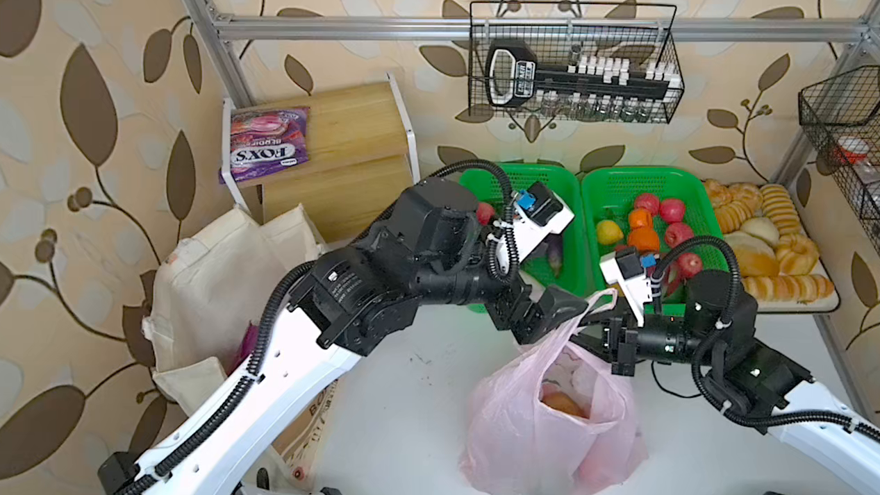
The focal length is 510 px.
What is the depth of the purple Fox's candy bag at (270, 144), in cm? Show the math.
Edge pixels: (228, 144), (311, 144)
Physical span ≈ 12.6 cm
Span in pixels = 311 - 228 = 83 px
Depth = focal length * physical span / span in pixels = 510 * 12.6 / 83 = 77.4 cm
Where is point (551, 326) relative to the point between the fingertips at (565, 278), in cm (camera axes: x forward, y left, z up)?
-5.3, 2.2, -4.7
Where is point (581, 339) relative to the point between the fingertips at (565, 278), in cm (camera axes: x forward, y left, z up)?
6.9, -2.9, -8.3
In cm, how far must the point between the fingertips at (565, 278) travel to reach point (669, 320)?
14.8
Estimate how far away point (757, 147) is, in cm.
115.7
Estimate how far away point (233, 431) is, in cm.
38.7
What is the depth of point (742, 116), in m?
1.10
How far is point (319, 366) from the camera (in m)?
0.40
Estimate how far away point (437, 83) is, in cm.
101.8
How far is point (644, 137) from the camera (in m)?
1.14
